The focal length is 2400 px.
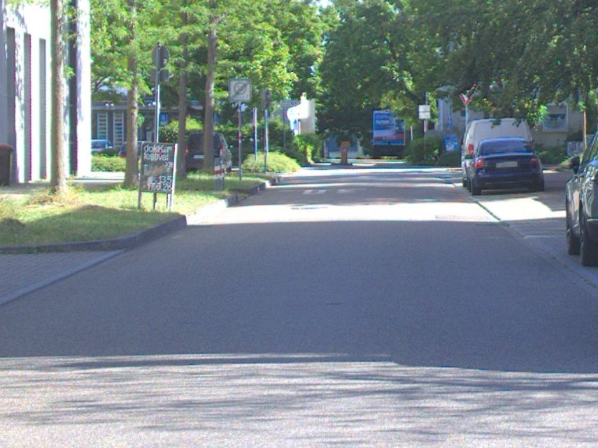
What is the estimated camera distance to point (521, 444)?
11.8m

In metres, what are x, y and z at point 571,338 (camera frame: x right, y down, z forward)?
(2.03, 0.85, 17.78)

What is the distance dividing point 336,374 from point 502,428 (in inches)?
108

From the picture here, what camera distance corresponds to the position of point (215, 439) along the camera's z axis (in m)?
12.2

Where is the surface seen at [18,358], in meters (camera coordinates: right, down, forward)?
(-1.92, 0.91, 16.57)

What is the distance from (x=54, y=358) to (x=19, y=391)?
71.1 inches

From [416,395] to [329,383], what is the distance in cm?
90

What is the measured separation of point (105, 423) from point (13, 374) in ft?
9.51

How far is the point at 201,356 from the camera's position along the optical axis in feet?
53.5

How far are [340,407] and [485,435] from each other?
1425mm

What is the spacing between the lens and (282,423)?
1265 cm

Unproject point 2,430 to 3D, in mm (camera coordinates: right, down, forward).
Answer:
(-1547, 1073, 12632)

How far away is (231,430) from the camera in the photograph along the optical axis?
40.5 ft

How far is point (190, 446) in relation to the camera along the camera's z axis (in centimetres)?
1173

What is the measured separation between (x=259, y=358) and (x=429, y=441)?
428 centimetres

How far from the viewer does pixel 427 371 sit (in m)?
15.4

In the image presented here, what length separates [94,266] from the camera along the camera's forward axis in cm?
2782

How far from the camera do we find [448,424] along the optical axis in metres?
12.8
